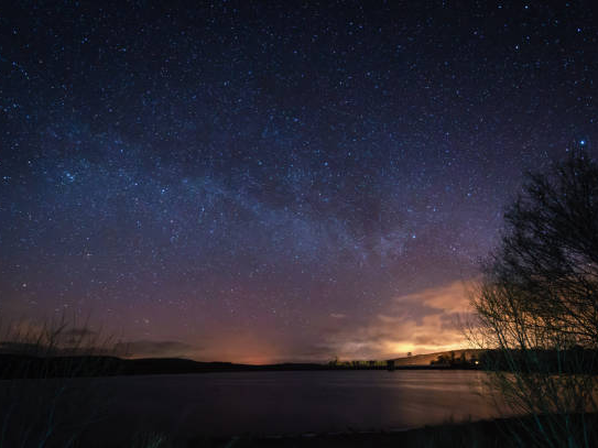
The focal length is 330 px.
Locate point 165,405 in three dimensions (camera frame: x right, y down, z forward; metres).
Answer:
(-17.29, 23.72, 44.05)

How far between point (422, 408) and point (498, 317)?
3397cm

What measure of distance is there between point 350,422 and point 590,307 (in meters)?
22.7

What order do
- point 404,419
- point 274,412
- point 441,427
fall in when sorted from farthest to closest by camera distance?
point 274,412 → point 404,419 → point 441,427

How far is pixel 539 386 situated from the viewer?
186 inches

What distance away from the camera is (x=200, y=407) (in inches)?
1519

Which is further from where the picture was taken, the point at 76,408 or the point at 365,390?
the point at 365,390

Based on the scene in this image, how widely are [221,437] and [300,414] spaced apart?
18.0 meters

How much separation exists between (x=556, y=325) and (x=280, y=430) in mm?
20270

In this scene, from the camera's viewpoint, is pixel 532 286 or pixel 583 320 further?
pixel 532 286

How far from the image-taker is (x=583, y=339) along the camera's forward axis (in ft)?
21.6

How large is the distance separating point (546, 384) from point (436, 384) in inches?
3408

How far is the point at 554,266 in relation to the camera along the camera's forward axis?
899cm

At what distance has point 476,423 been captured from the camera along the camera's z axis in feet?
48.2

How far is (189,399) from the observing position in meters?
50.3

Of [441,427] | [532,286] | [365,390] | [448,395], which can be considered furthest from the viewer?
[365,390]

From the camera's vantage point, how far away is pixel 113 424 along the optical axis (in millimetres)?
28198

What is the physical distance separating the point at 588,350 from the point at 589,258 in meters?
3.97

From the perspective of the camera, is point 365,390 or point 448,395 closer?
point 448,395

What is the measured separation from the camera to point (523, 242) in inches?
383

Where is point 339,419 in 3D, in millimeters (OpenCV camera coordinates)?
(3437, 16262, 27364)

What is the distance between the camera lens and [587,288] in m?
7.31

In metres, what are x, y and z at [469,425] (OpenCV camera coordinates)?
(6.92, 8.14, 13.10)
